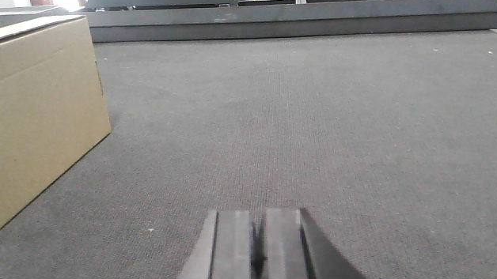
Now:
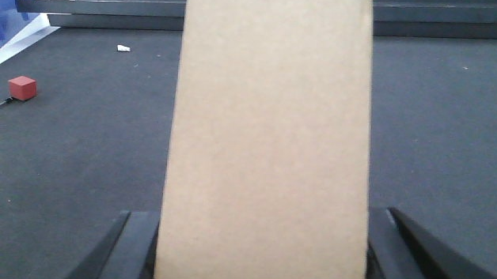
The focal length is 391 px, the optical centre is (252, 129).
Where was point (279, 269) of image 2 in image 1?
out of view
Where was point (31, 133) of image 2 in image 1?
out of view
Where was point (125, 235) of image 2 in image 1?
on the gripper
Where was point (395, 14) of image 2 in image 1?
[356, 10]
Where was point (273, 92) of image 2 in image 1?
out of view
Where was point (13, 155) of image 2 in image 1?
out of view
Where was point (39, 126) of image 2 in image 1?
out of view
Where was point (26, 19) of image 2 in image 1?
out of view
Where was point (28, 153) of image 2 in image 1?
out of view
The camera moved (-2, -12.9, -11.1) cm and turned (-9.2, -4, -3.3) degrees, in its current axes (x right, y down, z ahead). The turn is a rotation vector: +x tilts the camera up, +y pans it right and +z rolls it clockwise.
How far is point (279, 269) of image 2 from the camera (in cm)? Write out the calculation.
Match in image 1: out of view, so can't triangulate
Estimated depth ~ 8.7 cm
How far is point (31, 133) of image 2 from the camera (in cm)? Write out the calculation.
Match in image 1: out of view, so can't triangulate
Estimated depth ~ 71.0 cm
